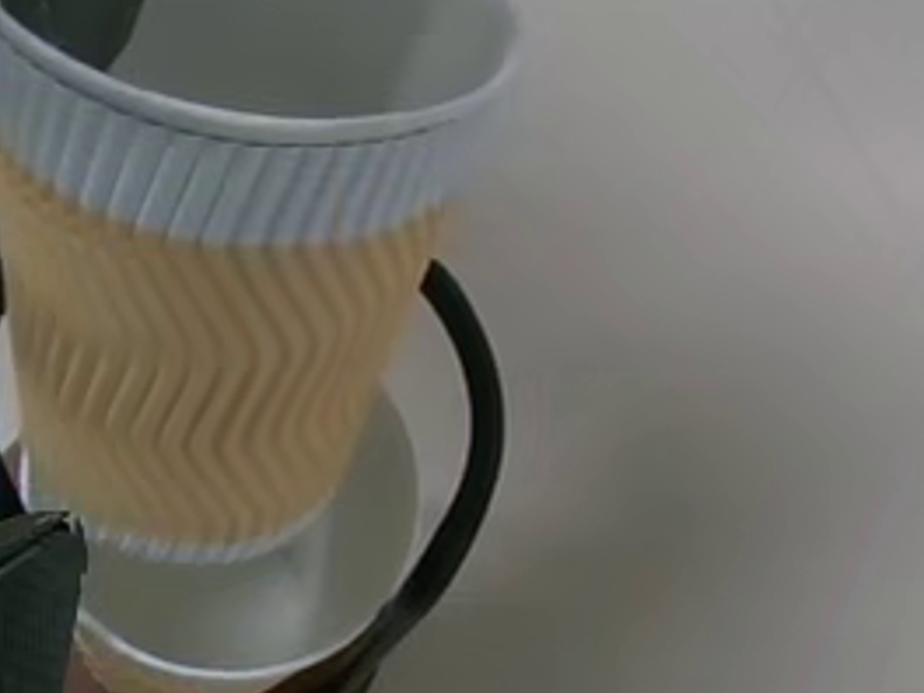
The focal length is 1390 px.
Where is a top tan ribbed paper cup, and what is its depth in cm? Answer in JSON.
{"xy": [218, 201], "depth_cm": 16.2}
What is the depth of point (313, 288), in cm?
17.8
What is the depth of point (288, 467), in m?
0.212
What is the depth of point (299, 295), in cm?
17.8
